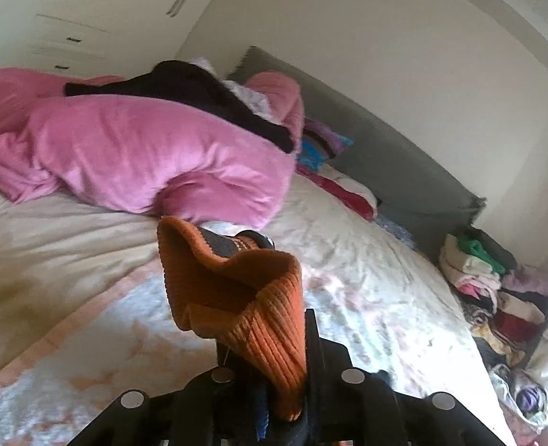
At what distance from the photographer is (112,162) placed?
390mm

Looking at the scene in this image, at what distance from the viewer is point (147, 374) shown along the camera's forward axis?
0.244m

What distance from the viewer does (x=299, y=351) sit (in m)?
0.083

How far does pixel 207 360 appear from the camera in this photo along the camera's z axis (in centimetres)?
29.8

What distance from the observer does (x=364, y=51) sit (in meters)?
1.950

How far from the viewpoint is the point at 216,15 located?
7.094 ft

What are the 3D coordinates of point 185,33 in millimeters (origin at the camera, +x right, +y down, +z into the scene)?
(-830, -1781, 2237)

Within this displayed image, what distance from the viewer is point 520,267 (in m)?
1.519

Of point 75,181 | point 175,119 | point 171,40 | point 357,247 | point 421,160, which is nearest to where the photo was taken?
point 75,181

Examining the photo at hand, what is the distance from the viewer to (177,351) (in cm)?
28.8

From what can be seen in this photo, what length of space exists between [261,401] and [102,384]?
22.7cm

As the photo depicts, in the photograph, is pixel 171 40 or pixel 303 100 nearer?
pixel 303 100

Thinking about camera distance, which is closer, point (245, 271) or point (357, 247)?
point (245, 271)

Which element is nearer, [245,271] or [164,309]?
[245,271]

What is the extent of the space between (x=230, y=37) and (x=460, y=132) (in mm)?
2046

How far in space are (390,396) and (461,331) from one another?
3.805 ft

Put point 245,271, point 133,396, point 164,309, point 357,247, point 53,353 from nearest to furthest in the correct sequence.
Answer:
point 133,396 → point 245,271 → point 53,353 → point 164,309 → point 357,247

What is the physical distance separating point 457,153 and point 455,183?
262mm

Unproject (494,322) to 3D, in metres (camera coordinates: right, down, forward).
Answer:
(1.358, 0.581, 1.358)

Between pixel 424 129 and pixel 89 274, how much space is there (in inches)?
90.41

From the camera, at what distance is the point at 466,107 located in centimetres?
183.7

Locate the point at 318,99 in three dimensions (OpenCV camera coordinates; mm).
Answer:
(305, -873, 1936)

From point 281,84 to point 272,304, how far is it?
184.0cm
